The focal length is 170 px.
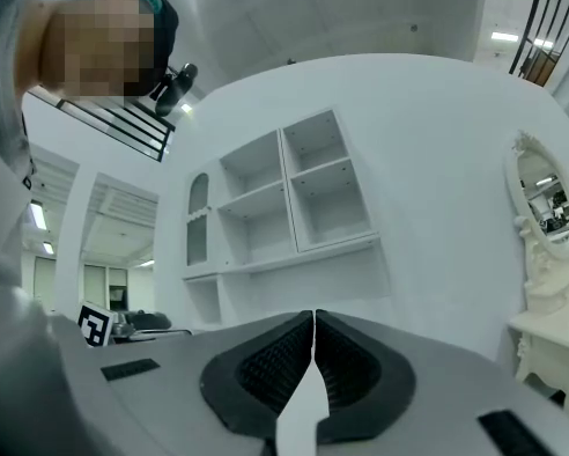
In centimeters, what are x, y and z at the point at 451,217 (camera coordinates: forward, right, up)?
(56.4, 73.6, 4.6)

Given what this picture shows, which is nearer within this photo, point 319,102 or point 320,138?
point 320,138

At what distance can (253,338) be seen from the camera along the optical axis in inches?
2.91

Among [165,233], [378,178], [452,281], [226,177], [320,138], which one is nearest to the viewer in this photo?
[452,281]

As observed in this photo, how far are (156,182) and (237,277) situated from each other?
1907mm

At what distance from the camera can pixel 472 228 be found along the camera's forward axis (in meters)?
0.505

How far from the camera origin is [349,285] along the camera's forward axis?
2.439 feet

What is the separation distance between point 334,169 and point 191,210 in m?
0.806

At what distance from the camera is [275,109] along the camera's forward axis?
4.104ft

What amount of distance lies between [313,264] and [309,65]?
5.641 ft

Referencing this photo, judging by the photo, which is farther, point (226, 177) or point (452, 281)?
point (226, 177)

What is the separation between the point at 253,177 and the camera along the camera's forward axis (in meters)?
1.109

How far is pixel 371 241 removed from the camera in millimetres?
543

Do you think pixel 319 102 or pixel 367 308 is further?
pixel 319 102

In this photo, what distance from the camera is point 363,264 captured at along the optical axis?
0.731 meters

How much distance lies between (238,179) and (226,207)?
0.296 metres

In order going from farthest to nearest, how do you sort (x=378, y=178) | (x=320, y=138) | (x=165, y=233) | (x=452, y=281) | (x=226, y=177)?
(x=165, y=233) → (x=226, y=177) → (x=320, y=138) → (x=378, y=178) → (x=452, y=281)

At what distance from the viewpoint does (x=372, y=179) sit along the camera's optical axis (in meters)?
0.779

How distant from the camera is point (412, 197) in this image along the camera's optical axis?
67.1 cm

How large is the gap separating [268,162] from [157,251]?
1.491 meters

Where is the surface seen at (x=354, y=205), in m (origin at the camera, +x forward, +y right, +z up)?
(0.786, 0.333, 0.109)

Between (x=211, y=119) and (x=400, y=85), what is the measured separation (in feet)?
6.079

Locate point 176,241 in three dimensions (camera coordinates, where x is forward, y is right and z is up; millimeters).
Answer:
(1479, -965, -119)
